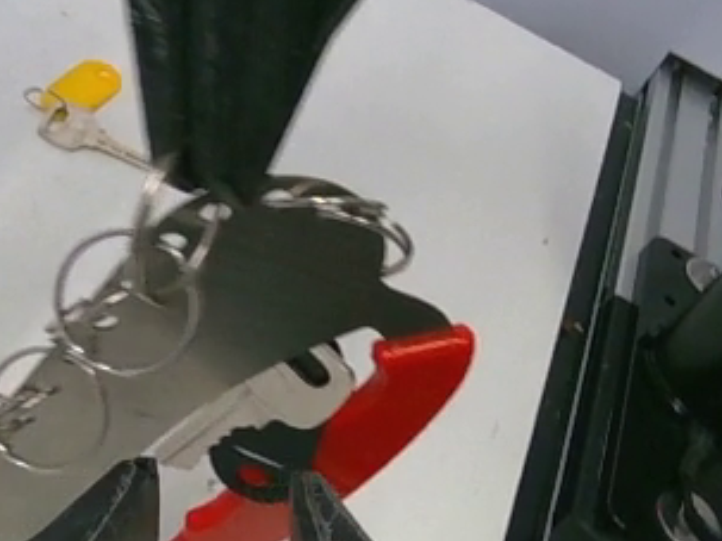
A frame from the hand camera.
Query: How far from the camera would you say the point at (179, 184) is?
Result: Approx. 12.9 centimetres.
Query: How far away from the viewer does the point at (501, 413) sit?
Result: Approx. 39.7 centimetres.
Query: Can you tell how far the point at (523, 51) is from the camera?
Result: Approx. 61.3 centimetres.
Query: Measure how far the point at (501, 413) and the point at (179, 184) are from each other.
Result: Approx. 29.0 centimetres.
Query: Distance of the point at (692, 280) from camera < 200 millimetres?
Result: No.
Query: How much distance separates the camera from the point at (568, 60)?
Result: Approx. 62.8 centimetres.
